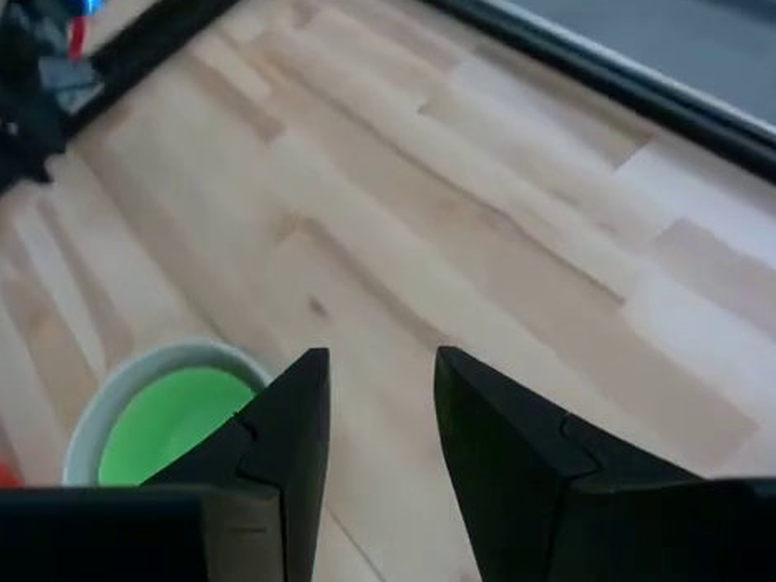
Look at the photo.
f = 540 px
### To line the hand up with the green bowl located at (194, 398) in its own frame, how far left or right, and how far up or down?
11.0 cm to the left, then 14.2 cm down

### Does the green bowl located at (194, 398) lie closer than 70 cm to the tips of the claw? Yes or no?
yes

